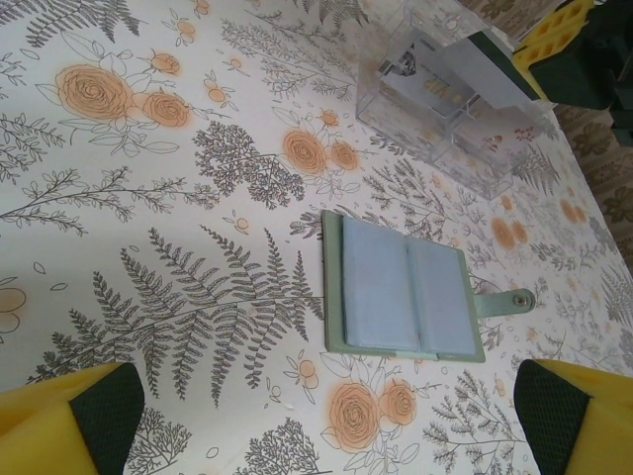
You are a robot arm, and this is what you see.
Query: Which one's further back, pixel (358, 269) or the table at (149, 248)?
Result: pixel (358, 269)
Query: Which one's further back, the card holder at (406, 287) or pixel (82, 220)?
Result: card holder at (406, 287)
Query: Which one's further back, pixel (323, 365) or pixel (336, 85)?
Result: pixel (336, 85)
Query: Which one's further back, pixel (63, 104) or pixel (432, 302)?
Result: pixel (432, 302)
